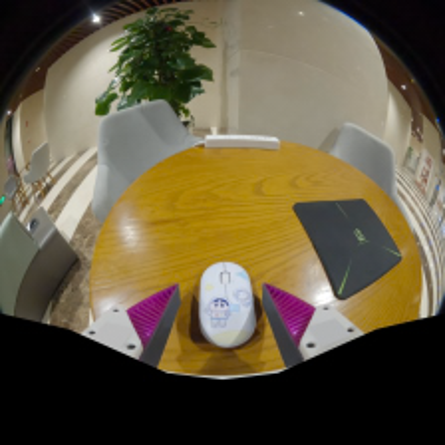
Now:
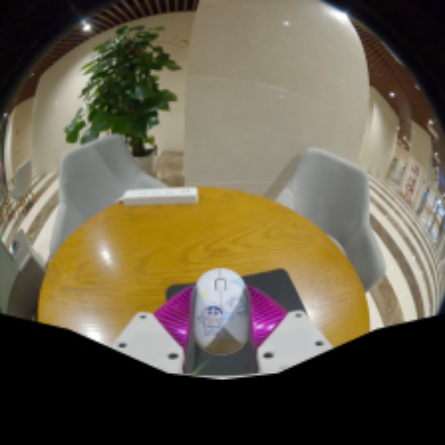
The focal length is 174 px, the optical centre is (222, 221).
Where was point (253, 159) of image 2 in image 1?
[299, 128]
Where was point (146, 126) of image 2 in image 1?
[189, 94]
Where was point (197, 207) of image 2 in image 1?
[278, 152]
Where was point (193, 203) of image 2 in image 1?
[276, 148]
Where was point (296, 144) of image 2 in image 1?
[334, 118]
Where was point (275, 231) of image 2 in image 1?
[346, 176]
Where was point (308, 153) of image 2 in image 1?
[346, 127]
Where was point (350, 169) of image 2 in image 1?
[379, 145]
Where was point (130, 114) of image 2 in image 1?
[168, 85]
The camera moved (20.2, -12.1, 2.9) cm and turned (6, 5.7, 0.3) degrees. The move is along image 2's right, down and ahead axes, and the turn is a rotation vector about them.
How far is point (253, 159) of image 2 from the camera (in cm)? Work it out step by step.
Same point in image 1: (299, 128)
Lens distortion: too large to triangulate
Depth ≈ 97.2 cm
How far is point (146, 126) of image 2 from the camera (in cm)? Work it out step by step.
Same point in image 1: (189, 94)
Lens distortion: too large to triangulate
Depth ≈ 101.9 cm
